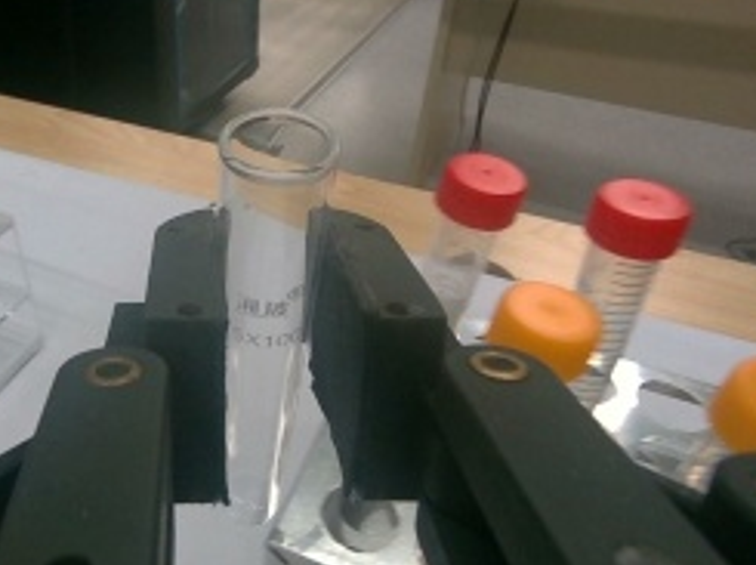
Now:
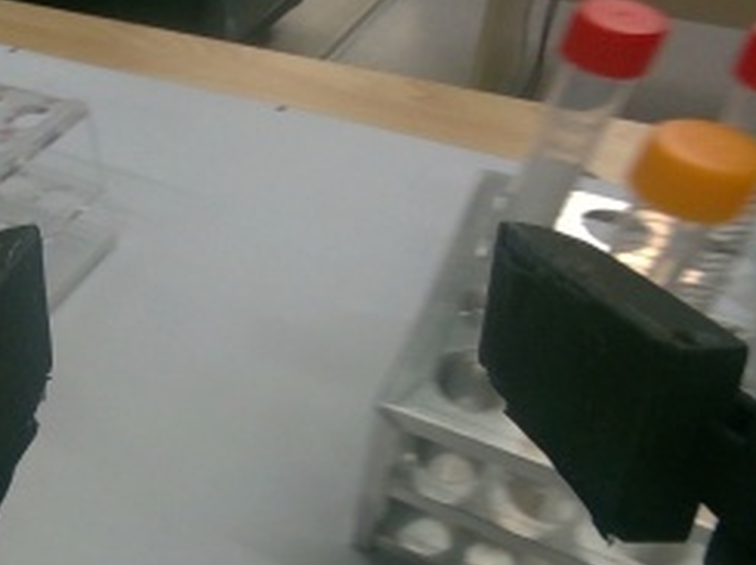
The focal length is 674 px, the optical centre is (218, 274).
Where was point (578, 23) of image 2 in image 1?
[450, 179]
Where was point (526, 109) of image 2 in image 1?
hidden
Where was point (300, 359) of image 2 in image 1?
hidden
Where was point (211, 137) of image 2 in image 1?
[144, 233]
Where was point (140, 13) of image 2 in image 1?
[94, 84]
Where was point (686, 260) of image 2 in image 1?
hidden
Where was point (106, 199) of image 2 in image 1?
[37, 297]
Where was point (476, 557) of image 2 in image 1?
out of view
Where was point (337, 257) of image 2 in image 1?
hidden
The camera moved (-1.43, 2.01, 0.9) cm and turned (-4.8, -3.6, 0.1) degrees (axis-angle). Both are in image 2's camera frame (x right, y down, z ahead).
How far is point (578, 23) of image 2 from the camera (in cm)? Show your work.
Match in image 1: (450, 179)
Lens distortion: small
Corrected for the turn = (450, 179) rotated by (4.8, 3.6, -0.1) degrees = (502, 117)
Disparity in y = 117 − 23 = 94 px
Pixels from centre = 117 − 274 = -157 px
Depth = (focal length × move down − pixels from centre × move ahead) / disparity = (674 × 2.01 − (-157) × 0.9) / 94 = (1354.74 − (-141.3)) / 94 = 1496.04 / 94 = 15.9 cm
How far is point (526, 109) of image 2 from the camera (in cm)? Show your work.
Match in image 1: hidden, so can't triangulate
Estimated depth ≈ 41.3 cm
